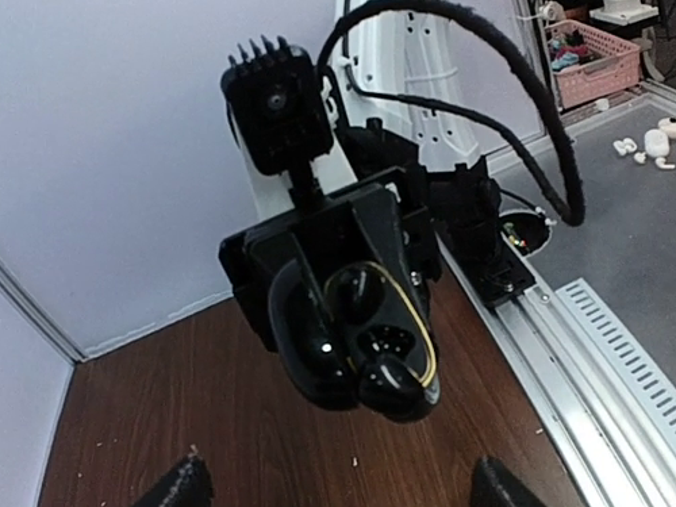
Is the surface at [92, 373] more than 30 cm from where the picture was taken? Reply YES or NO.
YES
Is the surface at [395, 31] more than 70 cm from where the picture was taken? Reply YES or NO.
NO
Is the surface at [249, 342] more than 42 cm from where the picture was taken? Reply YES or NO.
YES
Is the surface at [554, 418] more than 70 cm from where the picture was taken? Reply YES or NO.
NO
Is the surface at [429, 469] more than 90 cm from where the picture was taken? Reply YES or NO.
NO
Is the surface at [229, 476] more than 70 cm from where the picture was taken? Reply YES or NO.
NO
